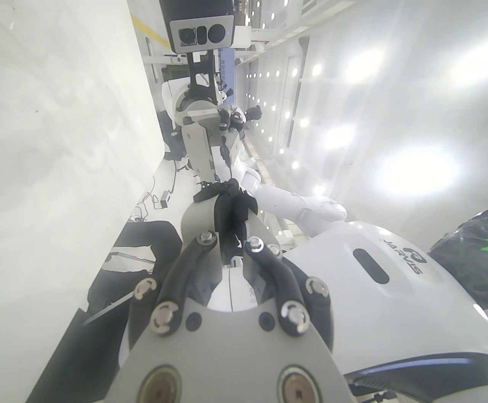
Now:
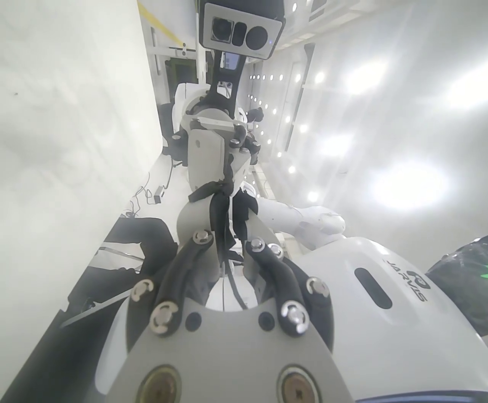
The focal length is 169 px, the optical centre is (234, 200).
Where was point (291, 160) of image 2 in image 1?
[294, 155]
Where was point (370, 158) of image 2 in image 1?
[374, 146]
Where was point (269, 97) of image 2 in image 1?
[267, 94]
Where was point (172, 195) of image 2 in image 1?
[178, 199]
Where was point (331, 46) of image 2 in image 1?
[326, 37]
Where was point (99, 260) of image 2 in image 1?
[113, 264]
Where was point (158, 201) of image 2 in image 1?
[165, 206]
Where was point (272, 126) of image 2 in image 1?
[272, 123]
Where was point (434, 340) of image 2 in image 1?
[430, 309]
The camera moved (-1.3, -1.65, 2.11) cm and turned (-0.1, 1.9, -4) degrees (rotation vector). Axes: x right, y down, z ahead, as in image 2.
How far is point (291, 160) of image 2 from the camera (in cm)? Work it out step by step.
In image 1: (294, 155)
Lens distortion: small
Corrected for the turn = (294, 155) rotated by (0.1, -1.9, 4) degrees = (291, 159)
Shift in y = 159 - 160 = -1 px, too small to triangulate
Depth ≈ 602.4 cm
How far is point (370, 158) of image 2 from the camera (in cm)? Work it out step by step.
In image 1: (374, 146)
Lens distortion: small
Corrected for the turn = (374, 146) rotated by (0.1, -1.9, 4) degrees = (368, 157)
Shift in x = 368 - 370 = -2 px, too small to triangulate
Depth ≈ 390.0 cm
